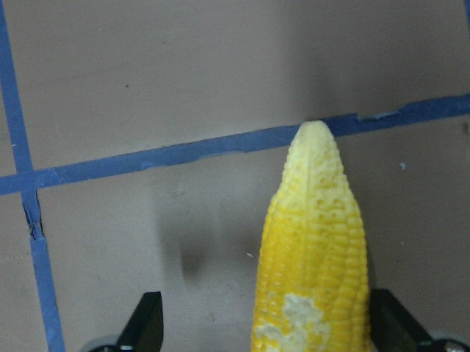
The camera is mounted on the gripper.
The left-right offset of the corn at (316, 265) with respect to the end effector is 18mm to the right.
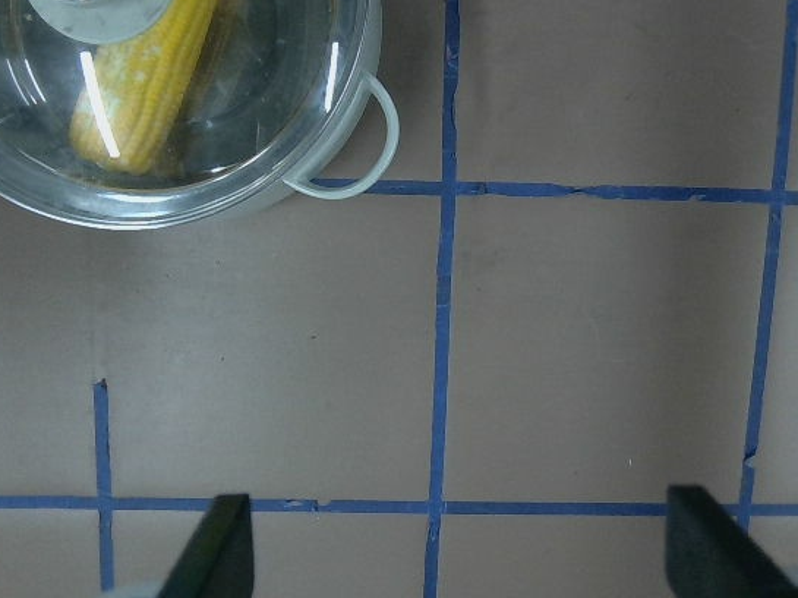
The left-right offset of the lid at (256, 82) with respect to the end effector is 105mm to the left.
